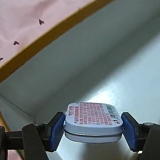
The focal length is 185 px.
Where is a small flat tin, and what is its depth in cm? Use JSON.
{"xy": [93, 125], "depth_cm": 12.0}
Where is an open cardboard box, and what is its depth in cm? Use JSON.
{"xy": [54, 29], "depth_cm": 17.4}
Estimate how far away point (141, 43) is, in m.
0.29
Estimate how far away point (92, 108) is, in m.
0.15
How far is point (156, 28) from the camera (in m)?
0.30
